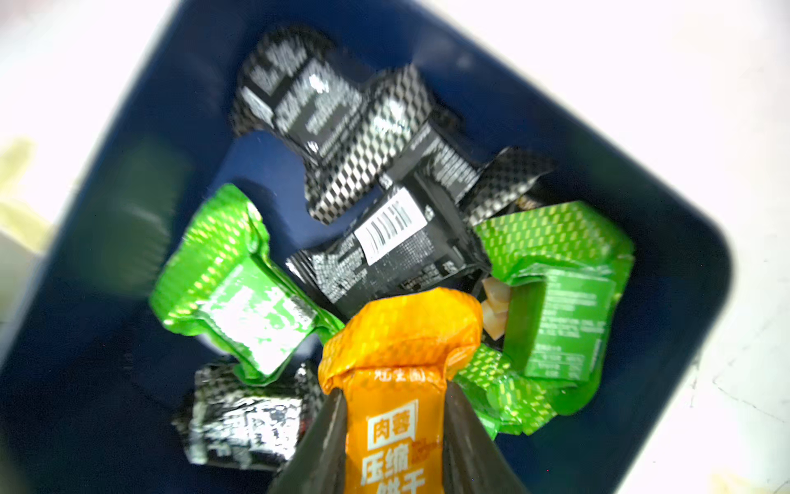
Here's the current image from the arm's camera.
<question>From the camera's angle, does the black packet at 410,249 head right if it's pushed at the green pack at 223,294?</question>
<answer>No.</answer>
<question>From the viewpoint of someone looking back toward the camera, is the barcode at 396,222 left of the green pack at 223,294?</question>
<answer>Yes.</answer>
